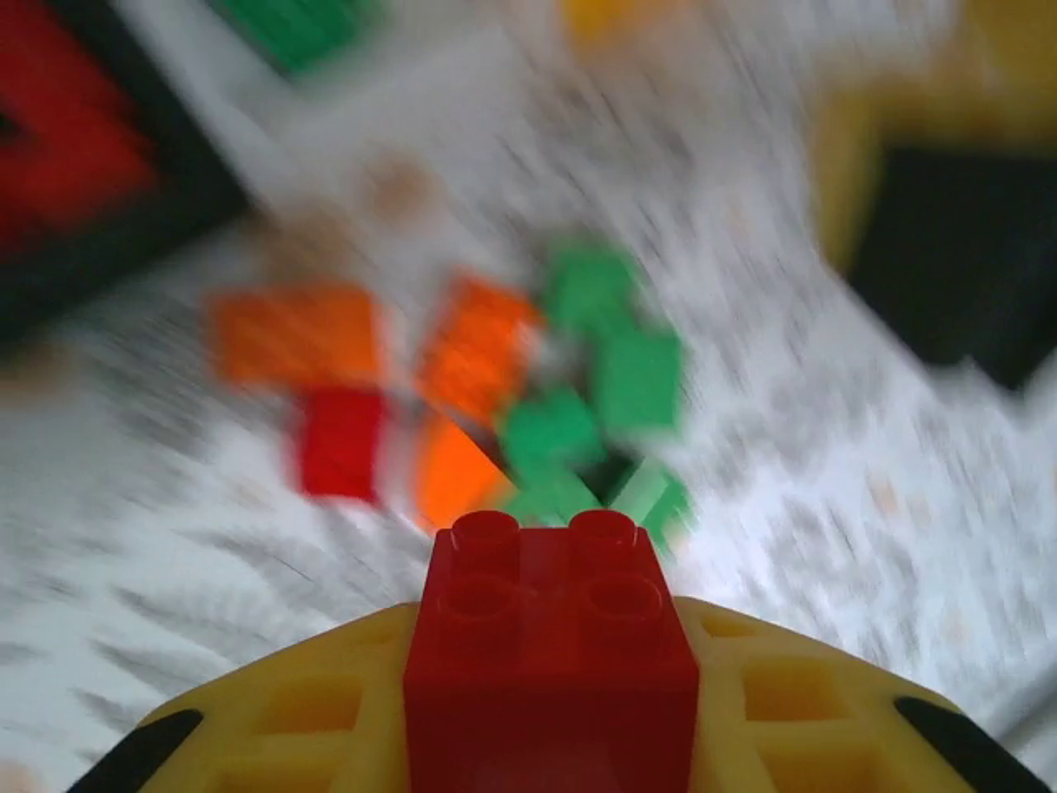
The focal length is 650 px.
1. Camera distance of the green brick @ (636, 375) in inches?
9.0 in
2. Camera distance of the red lego @ (552, 669) in inches?
2.5 in
3. Camera distance of the small orange brick @ (306, 337) in inches?
8.8 in
